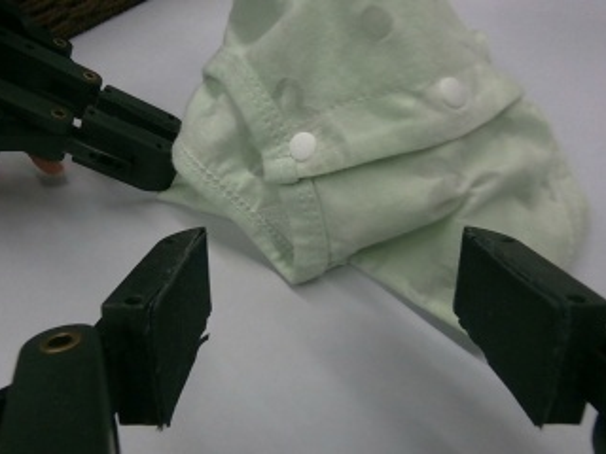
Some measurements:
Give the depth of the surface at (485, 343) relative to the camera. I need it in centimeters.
It's 8.5 centimeters away.
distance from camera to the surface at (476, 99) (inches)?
Around 4.9 inches.
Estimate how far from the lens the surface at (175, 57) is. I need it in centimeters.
Somewhere near 25.5 centimeters.
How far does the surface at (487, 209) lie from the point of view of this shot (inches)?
It's roughly 5.2 inches from the lens.
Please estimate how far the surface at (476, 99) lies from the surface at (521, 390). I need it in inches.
Around 3.3 inches, point to point.
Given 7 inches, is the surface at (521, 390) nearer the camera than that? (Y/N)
Y
